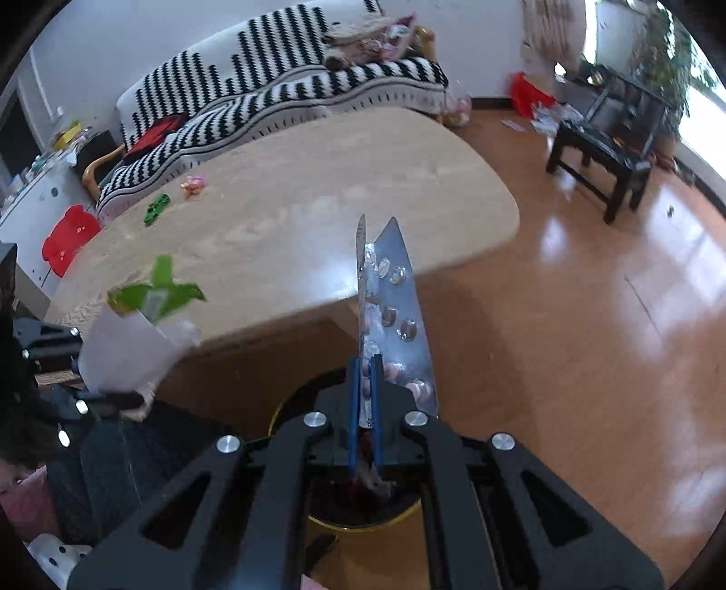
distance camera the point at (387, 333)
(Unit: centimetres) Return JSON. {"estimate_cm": 14.2}
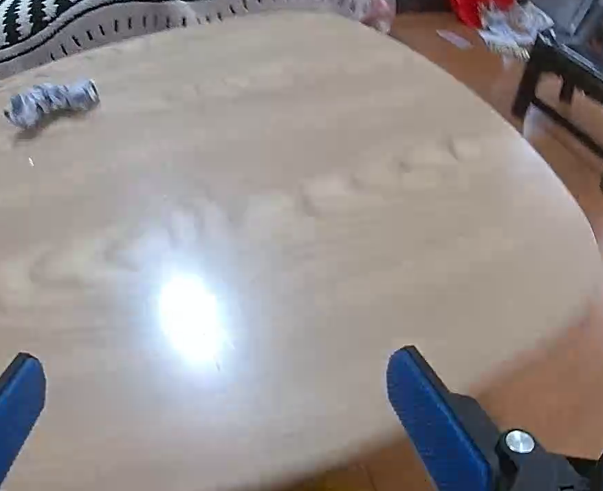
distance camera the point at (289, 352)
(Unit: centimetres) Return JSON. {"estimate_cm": 19.4}
